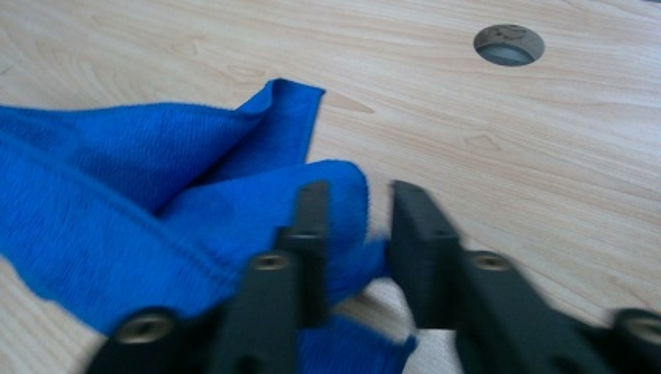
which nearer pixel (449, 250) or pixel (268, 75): pixel (449, 250)
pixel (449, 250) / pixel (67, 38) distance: 42.2 centimeters
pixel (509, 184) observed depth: 19.4 centimeters
